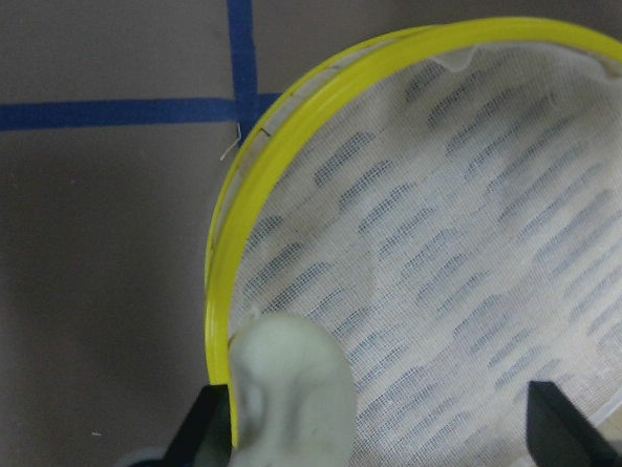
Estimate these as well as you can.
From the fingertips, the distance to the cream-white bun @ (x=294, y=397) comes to 31 millimeters.
